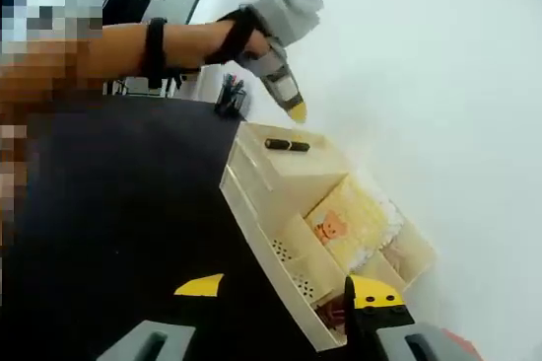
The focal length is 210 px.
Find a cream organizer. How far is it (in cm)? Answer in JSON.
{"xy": [275, 189], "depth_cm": 26.8}
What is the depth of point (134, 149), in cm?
35.9
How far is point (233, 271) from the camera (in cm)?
27.8
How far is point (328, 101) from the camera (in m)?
0.443
